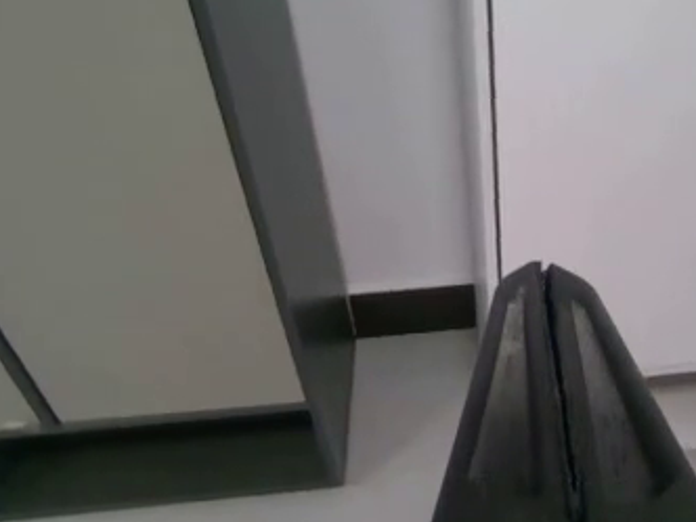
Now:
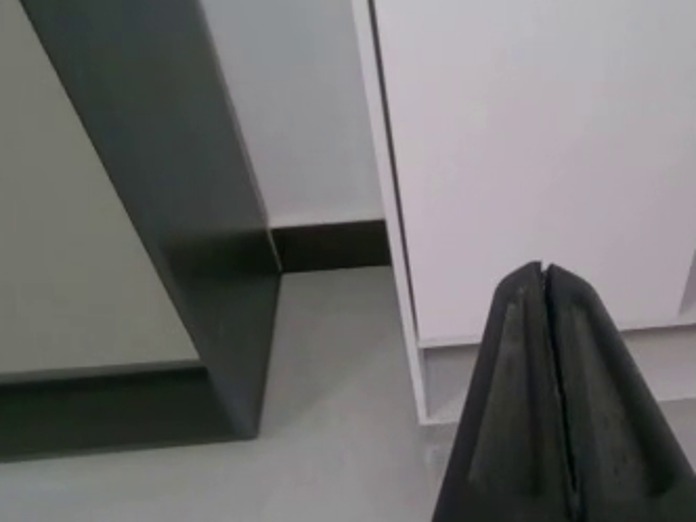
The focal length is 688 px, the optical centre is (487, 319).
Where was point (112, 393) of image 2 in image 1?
[210, 443]
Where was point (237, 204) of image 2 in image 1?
[325, 270]
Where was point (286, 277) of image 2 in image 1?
[359, 342]
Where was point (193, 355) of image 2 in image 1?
[301, 398]
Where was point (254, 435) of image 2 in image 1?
[342, 482]
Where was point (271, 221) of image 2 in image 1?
[350, 287]
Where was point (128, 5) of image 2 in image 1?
[268, 92]
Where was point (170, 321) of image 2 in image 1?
[285, 365]
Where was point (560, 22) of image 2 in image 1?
[645, 92]
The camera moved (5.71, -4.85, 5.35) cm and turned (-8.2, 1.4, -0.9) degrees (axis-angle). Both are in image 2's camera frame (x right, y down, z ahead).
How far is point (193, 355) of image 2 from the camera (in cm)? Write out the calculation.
Match in image 1: (301, 398)
Lens distortion: small
With the camera's turn undone = (301, 398) rotated by (8.2, -1.4, 0.9) degrees = (284, 296)
Parallax in x = 284 - 193 = 91 px
Pixels from centre = 284 - 487 = -203 px
Depth = (focal length * move right - pixels from centre * move ahead) / parallax = (688 * 5.71 - (-203) * 5.35) / 91 = (3928.48 - (-1086.05)) / 91 = 5014.53 / 91 = 55.1 cm
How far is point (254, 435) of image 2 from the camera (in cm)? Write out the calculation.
Match in image 1: (342, 482)
Lens distortion: small
With the camera's turn undone = (342, 482) rotated by (8.2, -1.4, 0.9) degrees = (326, 379)
Parallax in x = 326 - 254 = 72 px
Pixels from centre = 326 - 487 = -161 px
Depth = (focal length * move right - pixels from centre * move ahead) / parallax = (688 * 5.71 - (-161) * 5.35) / 72 = (3928.48 - (-861.35)) / 72 = 4789.83 / 72 = 66.5 cm
